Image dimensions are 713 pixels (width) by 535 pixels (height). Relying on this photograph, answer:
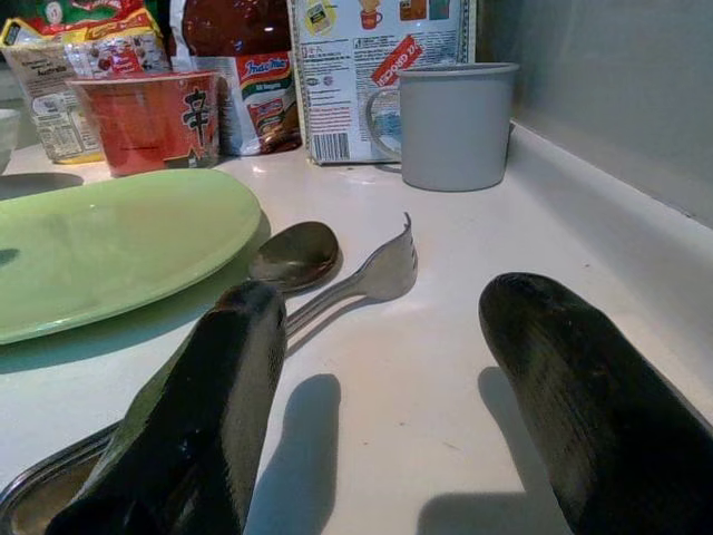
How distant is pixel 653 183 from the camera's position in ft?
0.603

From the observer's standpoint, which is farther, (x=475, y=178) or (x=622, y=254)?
(x=475, y=178)

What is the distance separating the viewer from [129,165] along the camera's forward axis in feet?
1.293

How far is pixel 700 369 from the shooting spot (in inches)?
5.31

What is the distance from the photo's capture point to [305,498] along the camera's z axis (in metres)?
0.107

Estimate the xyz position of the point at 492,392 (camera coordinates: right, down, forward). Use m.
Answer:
(0.041, 0.039, 0.135)

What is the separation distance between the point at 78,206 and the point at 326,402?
26.6 centimetres

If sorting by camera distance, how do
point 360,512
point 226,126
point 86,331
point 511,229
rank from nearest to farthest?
point 360,512 < point 86,331 < point 511,229 < point 226,126

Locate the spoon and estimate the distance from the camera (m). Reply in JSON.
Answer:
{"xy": [291, 256], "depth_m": 0.212}

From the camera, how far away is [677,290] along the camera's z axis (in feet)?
0.507

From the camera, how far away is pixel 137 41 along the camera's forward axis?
0.452 meters

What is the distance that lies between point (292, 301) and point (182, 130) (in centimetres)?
27.4

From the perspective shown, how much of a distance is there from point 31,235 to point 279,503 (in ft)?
0.833

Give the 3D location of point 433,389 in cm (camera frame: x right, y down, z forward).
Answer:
(2.4, 3.9, 13.8)

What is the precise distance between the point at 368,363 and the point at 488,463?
0.051 meters

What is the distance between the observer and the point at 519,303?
0.089 m

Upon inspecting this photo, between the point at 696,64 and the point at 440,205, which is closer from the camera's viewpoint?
the point at 696,64

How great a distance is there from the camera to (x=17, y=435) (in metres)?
0.129
